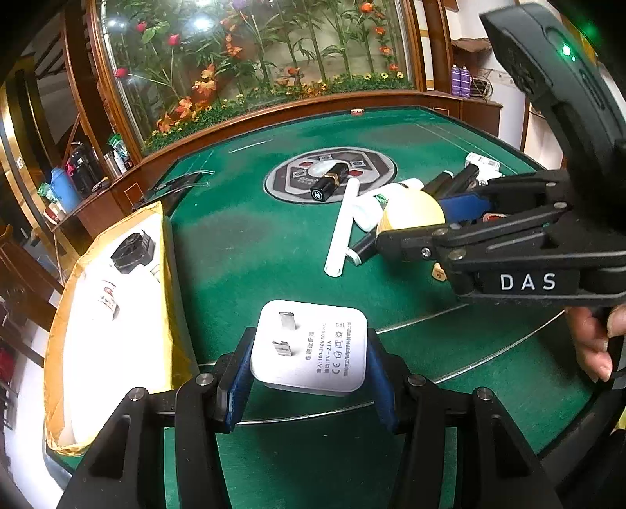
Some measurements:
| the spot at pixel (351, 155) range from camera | 0.35 m |
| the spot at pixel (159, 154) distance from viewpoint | 1.07 m |
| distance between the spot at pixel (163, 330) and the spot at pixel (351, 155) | 0.36 m |
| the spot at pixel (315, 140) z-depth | 0.44 m |
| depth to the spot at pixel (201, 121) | 1.06 m |
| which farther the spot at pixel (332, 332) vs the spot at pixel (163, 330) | the spot at pixel (163, 330) |
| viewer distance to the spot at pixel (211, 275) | 0.22 m |
